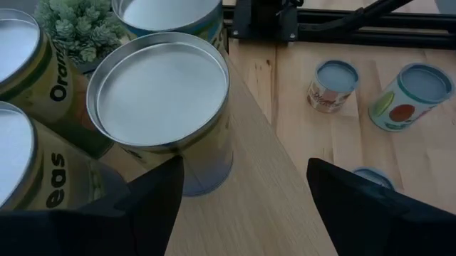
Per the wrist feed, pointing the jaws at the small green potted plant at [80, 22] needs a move up.
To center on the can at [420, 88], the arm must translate right.
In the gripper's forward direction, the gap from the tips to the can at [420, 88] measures 21 cm.
